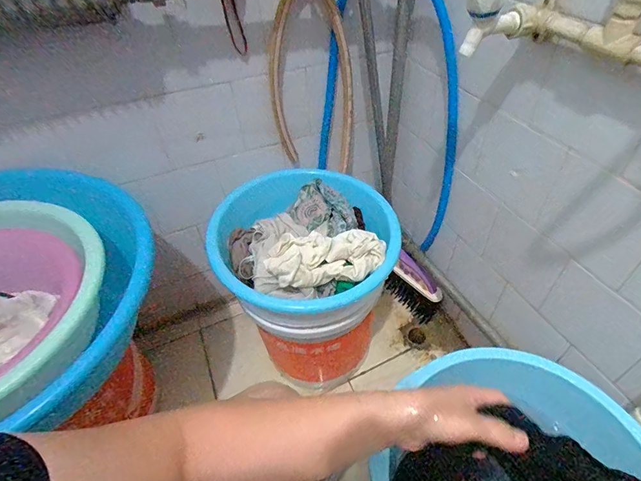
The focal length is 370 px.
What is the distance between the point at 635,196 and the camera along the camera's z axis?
1.407 ft

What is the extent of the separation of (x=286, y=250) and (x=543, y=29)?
0.467 metres

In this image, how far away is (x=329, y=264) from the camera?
0.620 metres

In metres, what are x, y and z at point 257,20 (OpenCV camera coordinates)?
(-0.106, -0.377, 0.635)

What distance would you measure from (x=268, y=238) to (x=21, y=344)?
1.170ft

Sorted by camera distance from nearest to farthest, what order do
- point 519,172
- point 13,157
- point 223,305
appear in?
1. point 519,172
2. point 13,157
3. point 223,305

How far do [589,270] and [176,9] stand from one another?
72.6 centimetres

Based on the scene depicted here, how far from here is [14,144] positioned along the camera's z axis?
25.54 inches

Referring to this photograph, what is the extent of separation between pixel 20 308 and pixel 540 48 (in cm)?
83.2

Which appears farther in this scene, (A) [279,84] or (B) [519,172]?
(A) [279,84]

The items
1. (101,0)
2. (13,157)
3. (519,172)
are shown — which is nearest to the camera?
(101,0)

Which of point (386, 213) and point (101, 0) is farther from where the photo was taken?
point (386, 213)

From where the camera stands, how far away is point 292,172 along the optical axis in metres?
0.765

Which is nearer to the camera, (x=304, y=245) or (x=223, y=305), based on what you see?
(x=304, y=245)

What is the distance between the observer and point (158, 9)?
1.775 ft

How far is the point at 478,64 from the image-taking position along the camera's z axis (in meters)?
0.570

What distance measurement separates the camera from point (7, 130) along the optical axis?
2.020 feet

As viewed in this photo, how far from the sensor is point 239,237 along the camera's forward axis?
2.274 feet

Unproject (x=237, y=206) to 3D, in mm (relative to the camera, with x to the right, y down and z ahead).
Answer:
(-152, -64, 702)

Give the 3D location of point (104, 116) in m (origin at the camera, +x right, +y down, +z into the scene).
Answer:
(-0.362, -0.210, 0.649)

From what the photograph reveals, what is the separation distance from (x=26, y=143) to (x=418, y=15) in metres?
0.725

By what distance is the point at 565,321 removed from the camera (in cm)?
60.9

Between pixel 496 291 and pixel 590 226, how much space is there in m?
0.277
